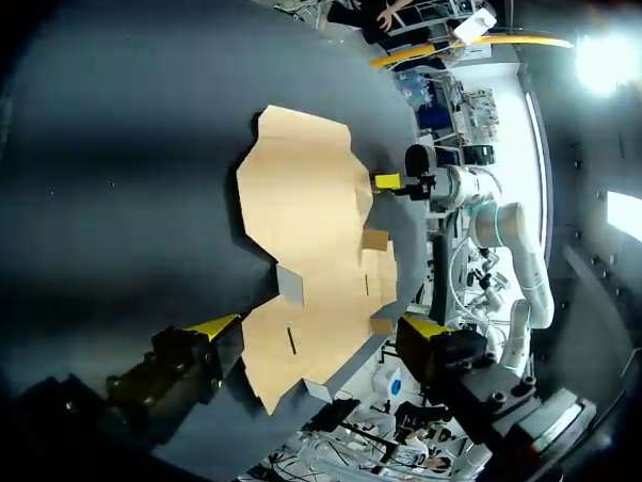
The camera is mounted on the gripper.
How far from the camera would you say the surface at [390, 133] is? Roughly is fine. 51 centimetres
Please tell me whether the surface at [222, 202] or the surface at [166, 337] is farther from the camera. the surface at [222, 202]
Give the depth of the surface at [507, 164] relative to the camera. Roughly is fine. 316 centimetres
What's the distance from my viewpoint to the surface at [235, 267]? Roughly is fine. 21 centimetres
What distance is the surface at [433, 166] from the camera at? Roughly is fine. 38 centimetres
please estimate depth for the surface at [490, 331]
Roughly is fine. 112 centimetres
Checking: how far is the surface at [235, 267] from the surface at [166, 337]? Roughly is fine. 15 centimetres
